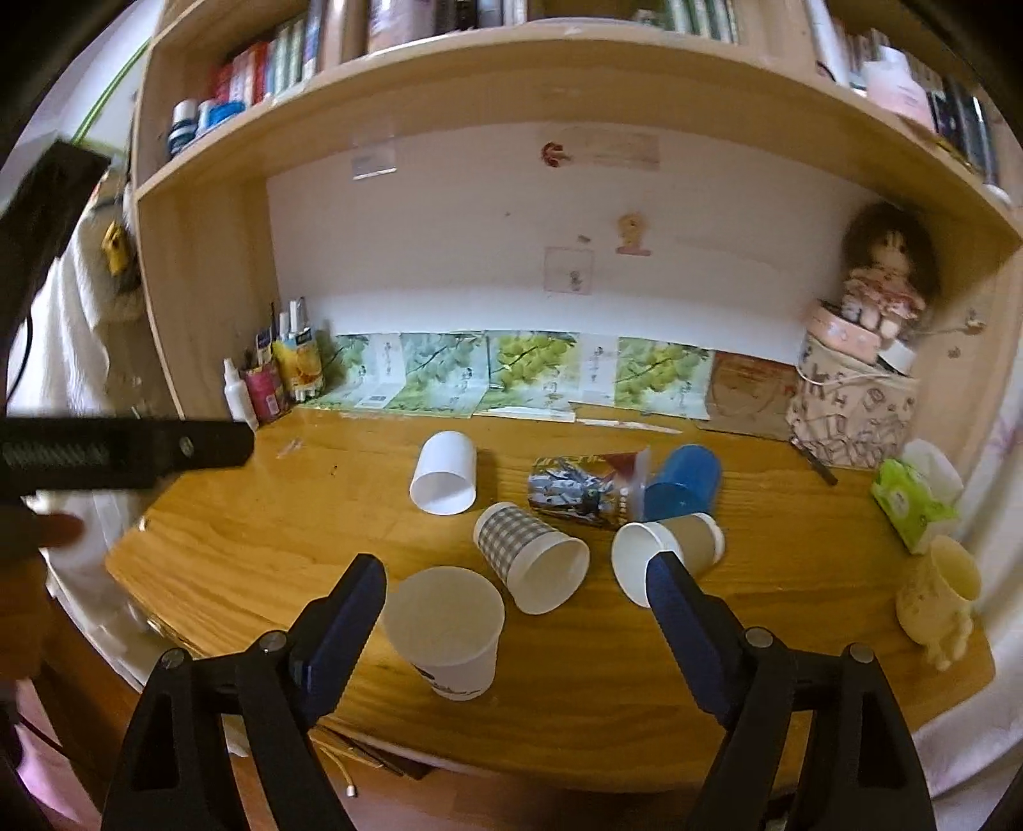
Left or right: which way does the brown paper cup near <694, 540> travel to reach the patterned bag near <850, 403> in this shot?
right

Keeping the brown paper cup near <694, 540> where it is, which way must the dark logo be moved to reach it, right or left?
right

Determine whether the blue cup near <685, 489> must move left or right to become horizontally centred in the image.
left

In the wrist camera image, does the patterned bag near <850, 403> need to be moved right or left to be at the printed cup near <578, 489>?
left

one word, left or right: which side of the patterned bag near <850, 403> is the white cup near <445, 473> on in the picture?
left

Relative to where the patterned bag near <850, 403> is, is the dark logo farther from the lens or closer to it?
closer

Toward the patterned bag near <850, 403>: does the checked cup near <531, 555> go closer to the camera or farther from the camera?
farther

